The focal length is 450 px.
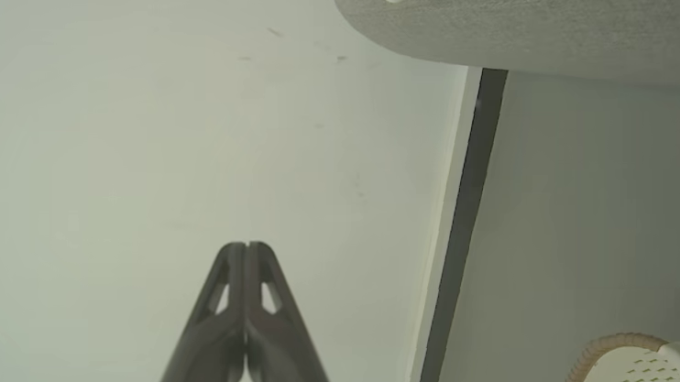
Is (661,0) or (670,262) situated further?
(670,262)

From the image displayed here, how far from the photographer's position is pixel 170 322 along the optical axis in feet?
2.26

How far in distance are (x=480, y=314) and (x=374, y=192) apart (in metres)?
0.29

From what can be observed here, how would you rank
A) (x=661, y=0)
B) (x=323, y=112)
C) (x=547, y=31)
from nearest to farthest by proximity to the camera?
(x=661, y=0), (x=547, y=31), (x=323, y=112)

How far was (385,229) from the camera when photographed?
0.75 metres

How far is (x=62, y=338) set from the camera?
63.8 centimetres

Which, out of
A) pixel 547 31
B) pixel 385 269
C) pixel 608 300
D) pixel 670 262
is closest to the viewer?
pixel 547 31

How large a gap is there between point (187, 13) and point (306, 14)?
153mm

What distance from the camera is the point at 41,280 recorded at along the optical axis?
0.60m

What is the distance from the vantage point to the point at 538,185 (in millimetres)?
677

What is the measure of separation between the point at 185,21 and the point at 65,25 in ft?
0.48

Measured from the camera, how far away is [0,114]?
51.9 cm

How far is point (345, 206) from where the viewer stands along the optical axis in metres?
0.72

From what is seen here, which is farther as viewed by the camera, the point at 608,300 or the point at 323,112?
the point at 323,112

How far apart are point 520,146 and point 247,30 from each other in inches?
16.64

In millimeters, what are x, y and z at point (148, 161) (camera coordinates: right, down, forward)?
(-269, -44, 600)

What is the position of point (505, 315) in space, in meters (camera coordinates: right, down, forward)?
(0.258, 0.198, 0.734)

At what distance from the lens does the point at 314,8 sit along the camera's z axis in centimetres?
60.8

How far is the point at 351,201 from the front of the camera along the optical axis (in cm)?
71.6

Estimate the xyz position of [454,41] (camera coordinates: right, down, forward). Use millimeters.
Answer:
(76, -102, 335)

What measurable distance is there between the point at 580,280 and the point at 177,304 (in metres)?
0.58

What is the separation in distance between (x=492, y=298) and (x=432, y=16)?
56.7 cm
